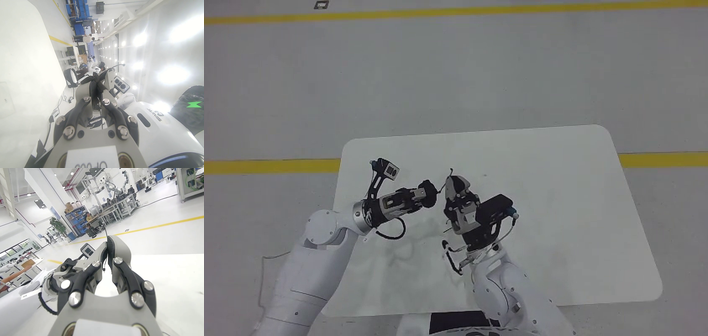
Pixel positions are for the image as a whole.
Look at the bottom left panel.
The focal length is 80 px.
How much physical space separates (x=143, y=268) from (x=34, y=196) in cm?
855.3

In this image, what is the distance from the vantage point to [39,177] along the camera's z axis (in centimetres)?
391.3

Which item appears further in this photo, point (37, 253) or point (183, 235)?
point (37, 253)

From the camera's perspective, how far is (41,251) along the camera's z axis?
614.8 cm

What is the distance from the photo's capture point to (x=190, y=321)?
0.238 m

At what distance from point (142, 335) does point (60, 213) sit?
19.096 ft

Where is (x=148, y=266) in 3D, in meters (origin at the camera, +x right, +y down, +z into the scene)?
(0.251, 0.077, 0.437)

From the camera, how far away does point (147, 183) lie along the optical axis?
4.780 meters

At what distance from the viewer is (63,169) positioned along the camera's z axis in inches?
194.11

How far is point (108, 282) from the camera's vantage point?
50.2 cm

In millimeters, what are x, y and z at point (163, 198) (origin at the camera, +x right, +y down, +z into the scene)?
(2614, -2296, 3062)

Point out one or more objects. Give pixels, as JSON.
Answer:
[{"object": "thin black plastic zip tie", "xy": [106, 231]}]

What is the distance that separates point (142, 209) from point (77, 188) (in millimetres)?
5460

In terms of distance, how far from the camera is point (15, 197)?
537.7 centimetres

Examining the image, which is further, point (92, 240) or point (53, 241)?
point (53, 241)

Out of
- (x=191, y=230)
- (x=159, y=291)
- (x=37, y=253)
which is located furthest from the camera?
(x=37, y=253)

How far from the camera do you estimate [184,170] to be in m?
1.641

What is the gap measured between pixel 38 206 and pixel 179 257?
27.532 ft
